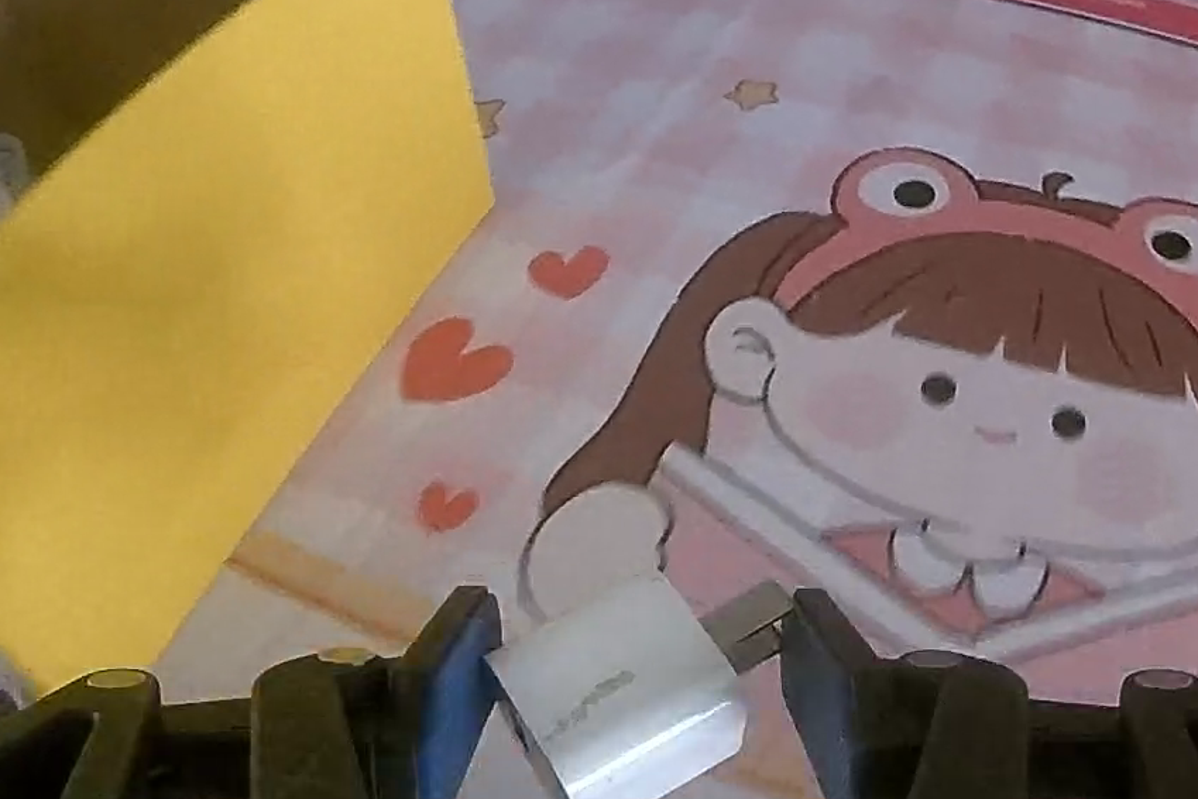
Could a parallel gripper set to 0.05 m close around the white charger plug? Yes.
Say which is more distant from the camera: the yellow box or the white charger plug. yellow box
